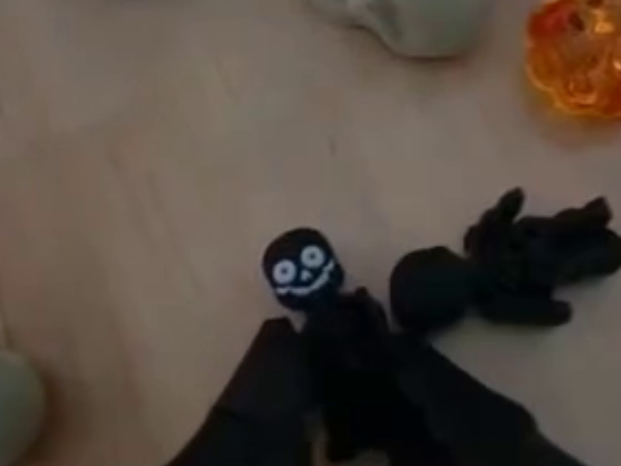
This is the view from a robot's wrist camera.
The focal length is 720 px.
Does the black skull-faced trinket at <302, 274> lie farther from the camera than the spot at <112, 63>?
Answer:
Nope.
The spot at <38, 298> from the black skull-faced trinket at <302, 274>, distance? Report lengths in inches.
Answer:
1.9 inches.
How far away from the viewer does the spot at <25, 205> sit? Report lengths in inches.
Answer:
5.1 inches.
